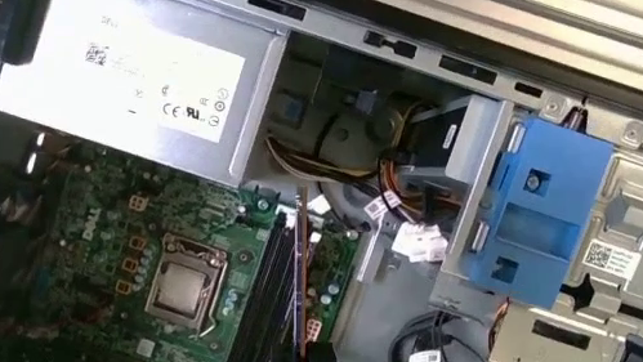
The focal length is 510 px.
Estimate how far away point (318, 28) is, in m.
0.23
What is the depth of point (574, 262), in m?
0.24
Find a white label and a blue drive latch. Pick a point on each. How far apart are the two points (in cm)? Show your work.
White label: at (614, 259), depth ≈ 24.2 cm
Blue drive latch: at (545, 184), depth ≈ 23.4 cm
Gap across the image ≈ 5.2 cm
Depth gap = 24.2 − 23.4 = 0.8 cm
Total distance = √(gap across the image² + depth gap²) = √(5.2² + 0.8²) = 5.3 cm
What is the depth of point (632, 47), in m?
0.39
